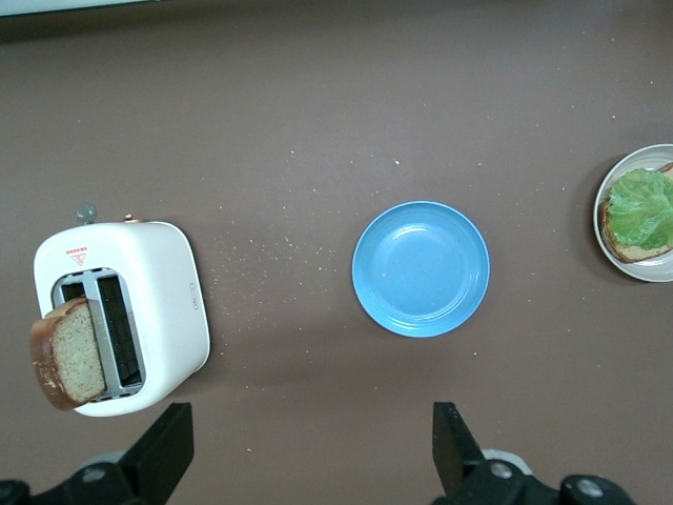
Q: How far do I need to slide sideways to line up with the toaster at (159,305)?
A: Left: 201 mm.
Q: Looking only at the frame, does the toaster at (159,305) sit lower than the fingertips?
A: No.
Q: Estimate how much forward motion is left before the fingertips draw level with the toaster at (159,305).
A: 307 mm.
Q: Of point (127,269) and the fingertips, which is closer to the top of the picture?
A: Point (127,269).
